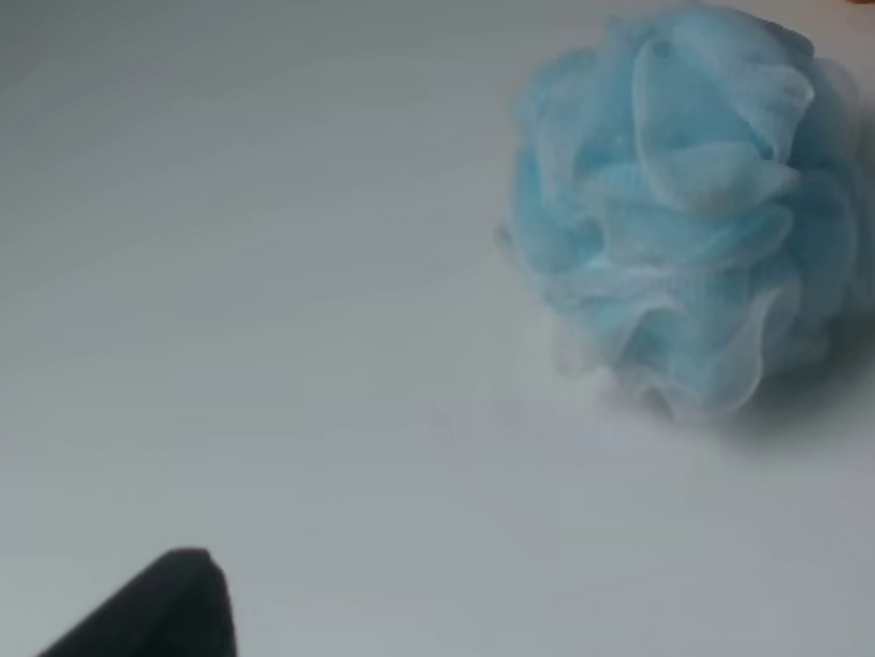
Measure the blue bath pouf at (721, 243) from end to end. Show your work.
Physical size ≈ 13.7 cm
Edges: (607, 31), (787, 367)
Apparent size = √((787 - 607)² + (367 - 31)²) = 381 px
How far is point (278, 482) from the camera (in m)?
0.450
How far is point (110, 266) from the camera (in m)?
0.526
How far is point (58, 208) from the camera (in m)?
0.552
